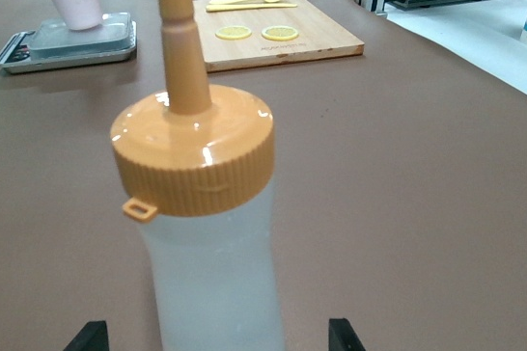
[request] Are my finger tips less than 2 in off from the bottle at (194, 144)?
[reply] no
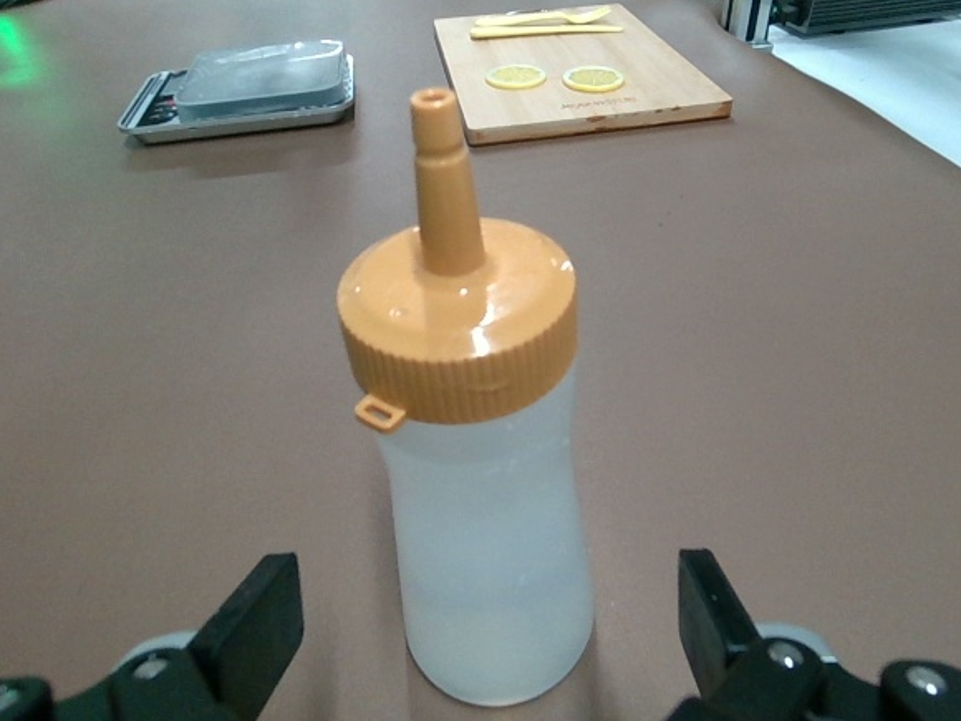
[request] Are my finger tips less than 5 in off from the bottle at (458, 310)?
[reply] yes
